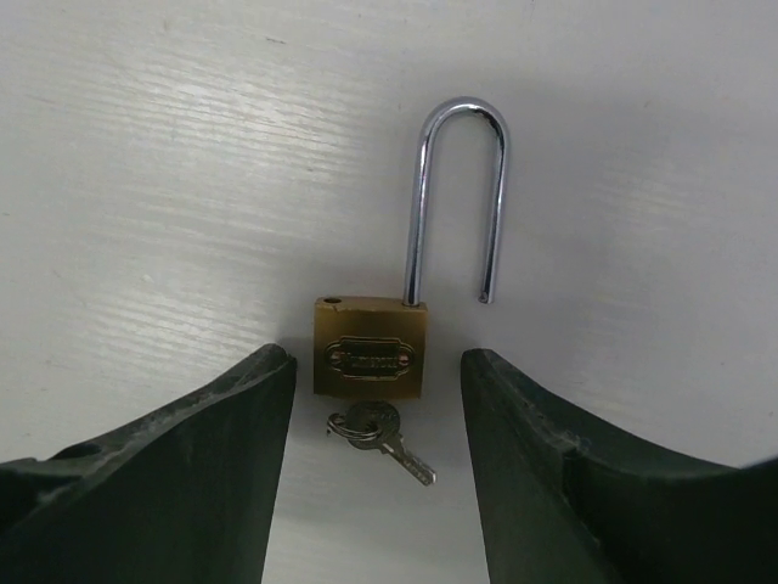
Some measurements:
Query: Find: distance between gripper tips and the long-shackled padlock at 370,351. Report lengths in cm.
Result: About 0.8 cm
